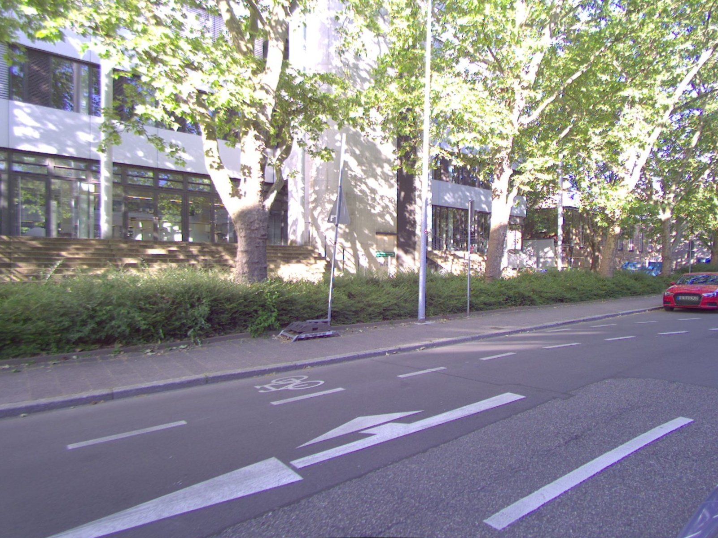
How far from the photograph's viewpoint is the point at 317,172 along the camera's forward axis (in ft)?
65.7

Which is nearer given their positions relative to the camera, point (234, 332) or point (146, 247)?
point (234, 332)

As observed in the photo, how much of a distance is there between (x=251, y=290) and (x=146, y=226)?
17210mm

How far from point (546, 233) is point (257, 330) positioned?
1889 inches

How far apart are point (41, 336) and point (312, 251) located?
498 inches

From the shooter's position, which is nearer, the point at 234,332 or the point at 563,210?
the point at 234,332

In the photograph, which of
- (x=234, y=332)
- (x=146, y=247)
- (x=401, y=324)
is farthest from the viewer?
(x=146, y=247)

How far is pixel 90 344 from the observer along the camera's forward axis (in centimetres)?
717

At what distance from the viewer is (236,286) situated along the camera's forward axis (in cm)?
887

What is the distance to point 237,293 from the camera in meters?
8.63

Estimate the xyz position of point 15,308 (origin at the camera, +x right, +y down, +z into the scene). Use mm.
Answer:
(-5201, 577, 6959)

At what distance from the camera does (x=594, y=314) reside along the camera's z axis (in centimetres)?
1350

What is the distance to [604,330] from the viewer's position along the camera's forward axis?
10.5 meters

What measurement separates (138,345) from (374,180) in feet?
49.5

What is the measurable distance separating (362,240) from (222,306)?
41.2ft

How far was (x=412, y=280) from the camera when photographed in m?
12.8

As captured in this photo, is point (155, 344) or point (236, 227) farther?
point (236, 227)

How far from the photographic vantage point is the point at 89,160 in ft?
60.2

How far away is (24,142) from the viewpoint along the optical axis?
16884mm

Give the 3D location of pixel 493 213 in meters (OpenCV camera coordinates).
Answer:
(4.48, -1.78, 14.62)

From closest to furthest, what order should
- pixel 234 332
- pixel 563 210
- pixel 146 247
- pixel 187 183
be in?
pixel 234 332, pixel 146 247, pixel 187 183, pixel 563 210

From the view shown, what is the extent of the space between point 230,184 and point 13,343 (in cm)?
462

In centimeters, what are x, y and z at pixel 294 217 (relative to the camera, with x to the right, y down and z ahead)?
(-308, -240, 2138)
